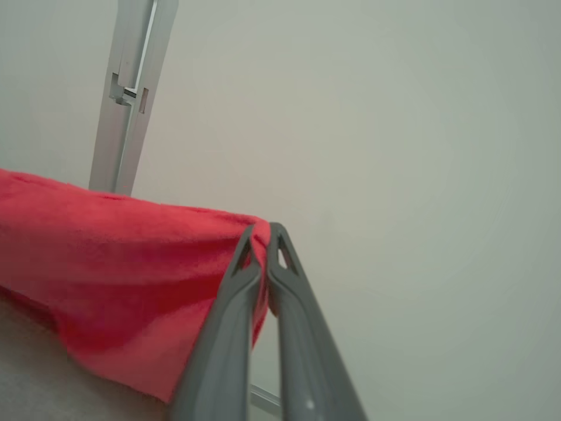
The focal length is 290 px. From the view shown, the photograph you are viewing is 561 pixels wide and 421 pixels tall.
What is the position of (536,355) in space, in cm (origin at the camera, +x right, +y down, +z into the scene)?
(37.4, 21.3, 44.2)

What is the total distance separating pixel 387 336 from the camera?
1.508 feet

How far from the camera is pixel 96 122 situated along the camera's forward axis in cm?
40.3

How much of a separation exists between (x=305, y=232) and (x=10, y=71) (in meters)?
0.504

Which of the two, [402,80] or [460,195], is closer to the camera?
[402,80]

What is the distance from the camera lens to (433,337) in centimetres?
45.0

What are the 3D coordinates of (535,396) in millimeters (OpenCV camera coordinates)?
(396, 288, 464)

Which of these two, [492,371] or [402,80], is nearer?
[402,80]

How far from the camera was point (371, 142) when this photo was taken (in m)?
0.374

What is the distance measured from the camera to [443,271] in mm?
416

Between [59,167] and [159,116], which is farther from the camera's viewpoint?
[59,167]

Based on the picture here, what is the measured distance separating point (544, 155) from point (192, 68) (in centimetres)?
44.1

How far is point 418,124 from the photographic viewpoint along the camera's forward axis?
1.188 feet

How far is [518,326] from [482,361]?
74 mm

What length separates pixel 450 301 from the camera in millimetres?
429

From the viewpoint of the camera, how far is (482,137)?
1.180 ft

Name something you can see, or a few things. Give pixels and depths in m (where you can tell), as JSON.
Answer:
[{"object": "metal rail", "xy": [128, 99], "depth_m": 0.387}, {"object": "garment", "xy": [56, 252]}]

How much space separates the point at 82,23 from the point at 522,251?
657mm
